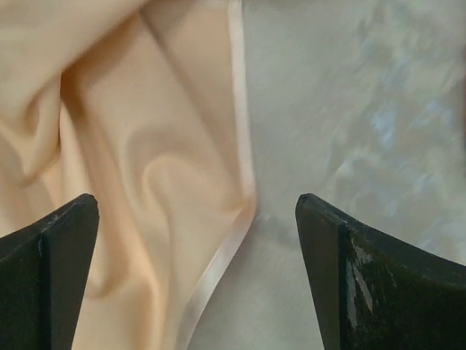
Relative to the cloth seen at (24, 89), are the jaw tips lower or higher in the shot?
lower
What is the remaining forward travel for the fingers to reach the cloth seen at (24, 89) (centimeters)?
about 7.2 cm
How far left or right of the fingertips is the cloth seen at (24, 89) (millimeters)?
left by 89 mm
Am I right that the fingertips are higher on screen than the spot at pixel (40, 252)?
yes
